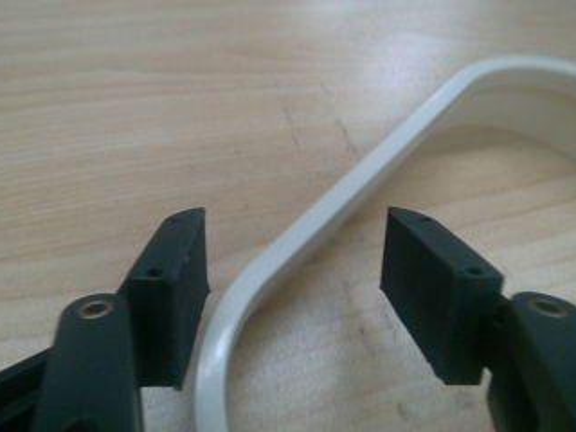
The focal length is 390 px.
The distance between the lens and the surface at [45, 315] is 11.0 centimeters.
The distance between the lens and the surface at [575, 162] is 16.6 centimeters.
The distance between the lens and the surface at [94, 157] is 14.4 centimeters.
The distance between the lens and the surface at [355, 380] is 11.0 centimeters.
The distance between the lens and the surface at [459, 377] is 7.6 centimeters.
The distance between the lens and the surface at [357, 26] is 20.9 centimeters.
